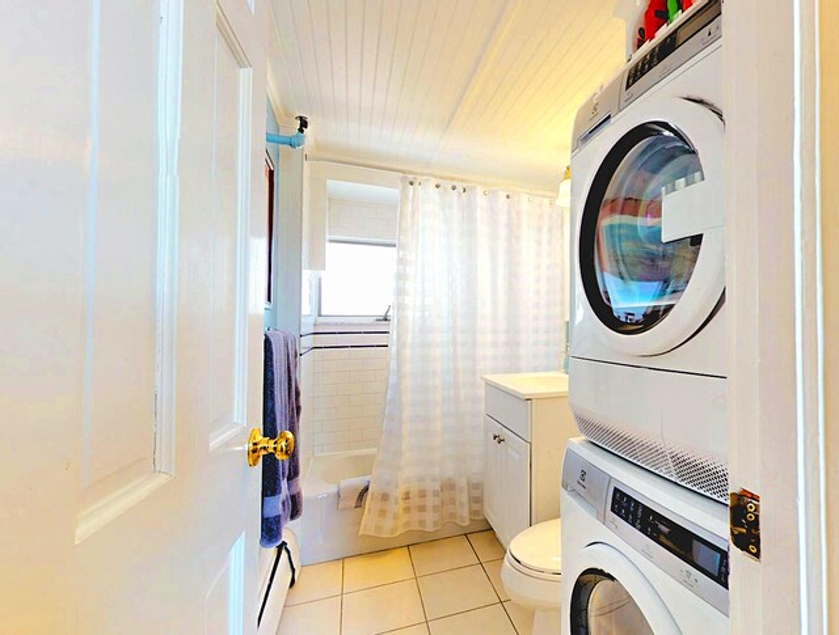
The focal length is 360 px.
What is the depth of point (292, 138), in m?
1.422
